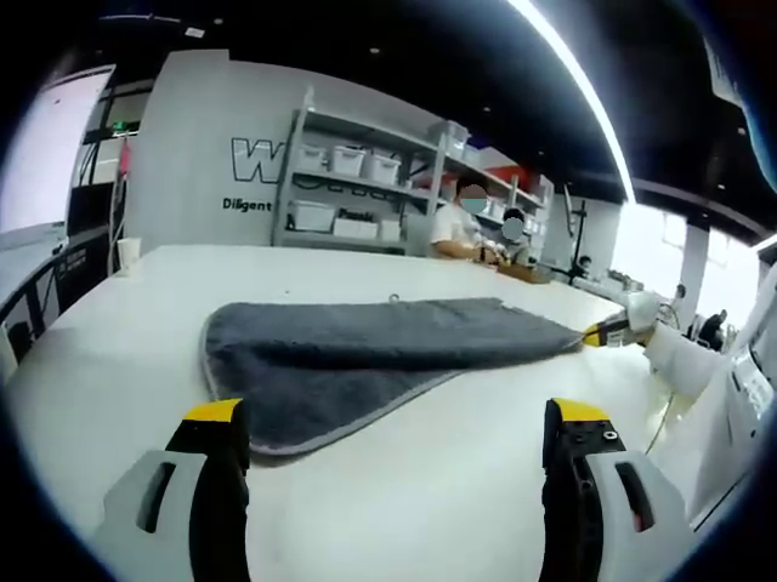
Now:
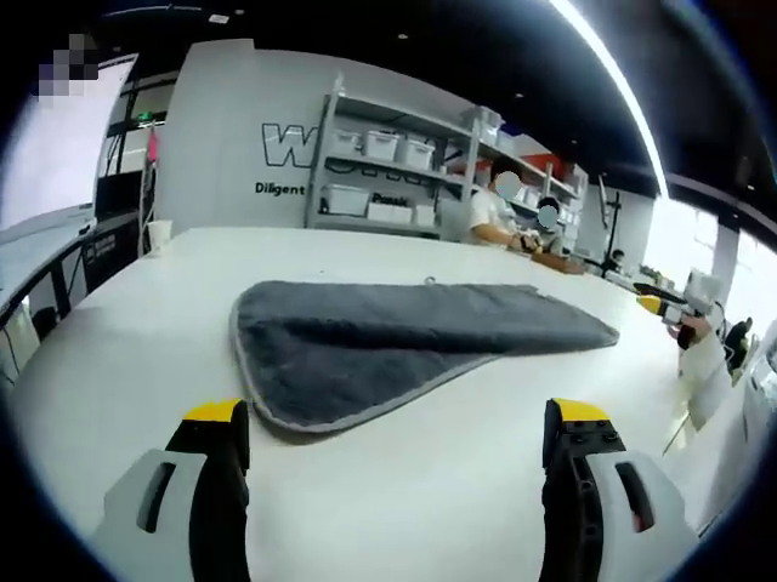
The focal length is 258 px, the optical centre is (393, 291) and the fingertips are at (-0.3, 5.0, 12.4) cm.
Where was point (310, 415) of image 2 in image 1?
[280, 437]
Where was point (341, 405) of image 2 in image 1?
[310, 427]
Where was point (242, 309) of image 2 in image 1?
[210, 333]
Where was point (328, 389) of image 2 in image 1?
[297, 412]
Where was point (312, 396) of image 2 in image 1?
[281, 419]
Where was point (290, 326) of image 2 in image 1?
[258, 350]
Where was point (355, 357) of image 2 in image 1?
[320, 379]
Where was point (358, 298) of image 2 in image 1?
[323, 319]
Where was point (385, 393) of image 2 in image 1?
[350, 414]
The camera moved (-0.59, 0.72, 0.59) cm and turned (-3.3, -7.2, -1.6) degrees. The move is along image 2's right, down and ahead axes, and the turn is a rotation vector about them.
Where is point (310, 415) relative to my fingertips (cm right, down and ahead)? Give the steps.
In image 1: (280, 437)
Lens distortion: too large to triangulate
Estimated depth ≈ 16.5 cm
Right of the camera ≈ -6.1 cm
Down from the camera ≈ 9.0 cm
Offset = (right, down, depth) - fingertips = (-6.1, 9.0, 16.5) - (-0.3, 5.0, 12.4) = (-5.8, 4.0, 4.1) cm
Is that point where the fingertips would close? no
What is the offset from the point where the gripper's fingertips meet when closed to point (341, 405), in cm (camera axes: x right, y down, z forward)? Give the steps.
In image 1: (310, 427)
Lens distortion: too large to triangulate
Estimated depth ≈ 18.4 cm
Right of the camera ≈ -4.1 cm
Down from the camera ≈ 8.9 cm
Offset = (right, down, depth) - fingertips = (-4.1, 8.9, 18.4) - (-0.3, 5.0, 12.4) = (-3.8, 3.9, 6.0) cm
Is that point where the fingertips would close? no
